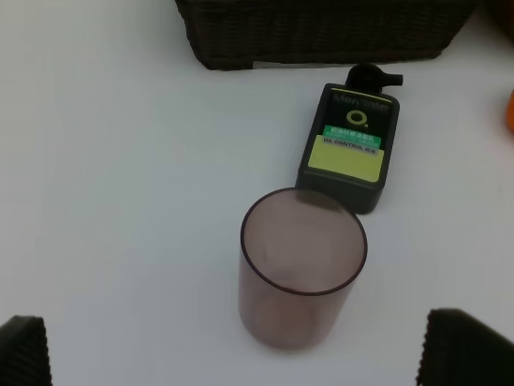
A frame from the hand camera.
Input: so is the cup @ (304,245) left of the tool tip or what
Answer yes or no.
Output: No.
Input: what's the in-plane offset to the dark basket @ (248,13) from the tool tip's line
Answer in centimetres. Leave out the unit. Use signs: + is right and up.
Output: (+2.3, +2.7)
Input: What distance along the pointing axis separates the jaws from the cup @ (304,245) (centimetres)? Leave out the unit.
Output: 21.8
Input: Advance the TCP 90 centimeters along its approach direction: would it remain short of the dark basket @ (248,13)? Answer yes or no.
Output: No.
